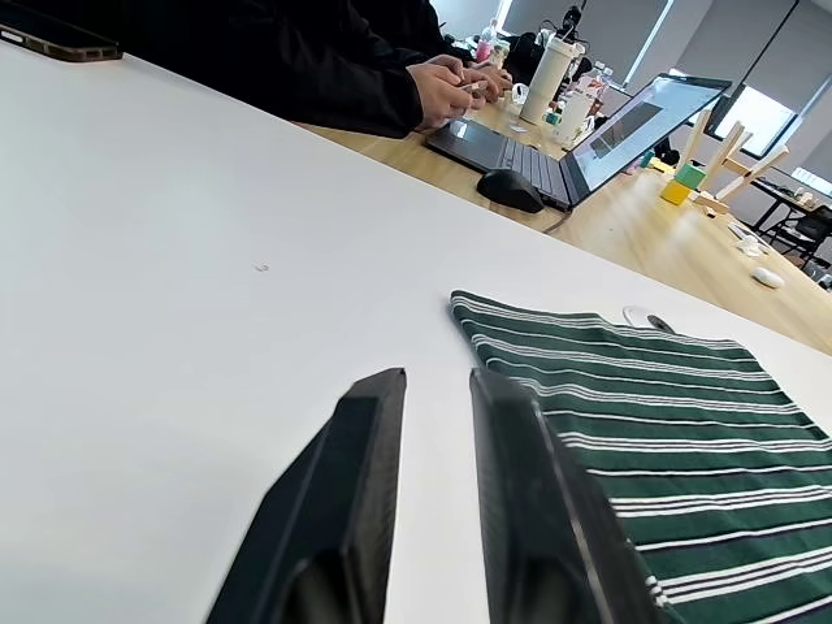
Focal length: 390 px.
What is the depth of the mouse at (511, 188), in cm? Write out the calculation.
Actual size ≈ 8.2 cm
Edges: (482, 178), (540, 198)
Size in pixels = √((540 − 482)² + (198 − 178)²) = 61 px
Distance = focal length × actual size ÷ size in pixels = 390 × 8.2 ÷ 61 = 52.4 cm
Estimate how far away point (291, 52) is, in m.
0.44
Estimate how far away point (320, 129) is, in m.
0.48
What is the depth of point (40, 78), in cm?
31.3
